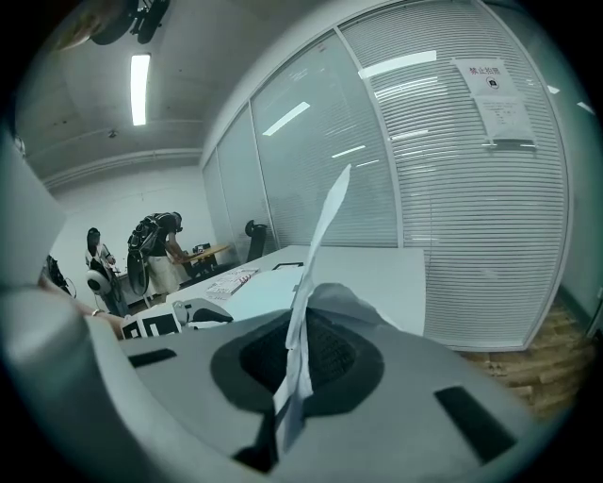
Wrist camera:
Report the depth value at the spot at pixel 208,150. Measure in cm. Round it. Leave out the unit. 208
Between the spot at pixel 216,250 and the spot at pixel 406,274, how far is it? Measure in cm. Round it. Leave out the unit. 219
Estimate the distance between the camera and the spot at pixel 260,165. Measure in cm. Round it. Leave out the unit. 129
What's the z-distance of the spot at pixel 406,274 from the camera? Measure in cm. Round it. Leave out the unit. 44
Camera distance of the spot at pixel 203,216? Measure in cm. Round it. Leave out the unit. 267
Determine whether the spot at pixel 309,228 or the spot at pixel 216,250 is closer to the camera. spot at pixel 309,228
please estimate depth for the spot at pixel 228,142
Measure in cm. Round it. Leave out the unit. 161
